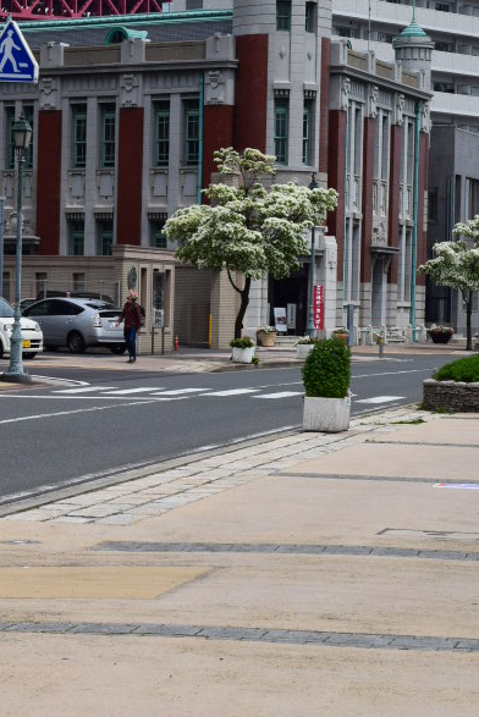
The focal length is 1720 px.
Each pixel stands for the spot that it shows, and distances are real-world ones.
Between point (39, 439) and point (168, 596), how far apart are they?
12068 mm

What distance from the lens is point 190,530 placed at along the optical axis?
13.1 m

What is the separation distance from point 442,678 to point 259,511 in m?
6.82

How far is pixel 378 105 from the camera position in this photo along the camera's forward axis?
2949 inches

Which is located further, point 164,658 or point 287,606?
point 287,606

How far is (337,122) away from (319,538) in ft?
192

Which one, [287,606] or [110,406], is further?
[110,406]

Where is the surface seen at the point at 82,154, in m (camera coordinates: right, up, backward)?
(-6.49, 8.44, -70.90)

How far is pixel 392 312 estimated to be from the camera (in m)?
78.5

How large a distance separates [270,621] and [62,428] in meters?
14.8

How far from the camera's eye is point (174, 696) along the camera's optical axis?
709 centimetres

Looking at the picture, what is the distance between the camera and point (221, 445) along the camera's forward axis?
2143 centimetres

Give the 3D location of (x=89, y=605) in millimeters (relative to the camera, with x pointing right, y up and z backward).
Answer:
(-823, -1357, -9450)

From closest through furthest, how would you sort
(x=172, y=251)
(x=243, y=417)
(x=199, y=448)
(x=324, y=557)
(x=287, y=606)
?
(x=287, y=606) → (x=324, y=557) → (x=199, y=448) → (x=243, y=417) → (x=172, y=251)

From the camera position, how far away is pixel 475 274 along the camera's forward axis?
252 ft

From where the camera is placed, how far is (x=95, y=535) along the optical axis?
1280cm

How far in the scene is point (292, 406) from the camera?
30.0 meters

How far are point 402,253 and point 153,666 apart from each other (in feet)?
240

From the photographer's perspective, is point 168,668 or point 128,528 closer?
point 168,668

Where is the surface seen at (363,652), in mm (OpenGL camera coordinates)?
(581, -1381, -8115)

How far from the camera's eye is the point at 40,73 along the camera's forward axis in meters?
71.2

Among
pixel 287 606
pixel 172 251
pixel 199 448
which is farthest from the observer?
pixel 172 251

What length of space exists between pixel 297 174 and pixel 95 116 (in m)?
9.19
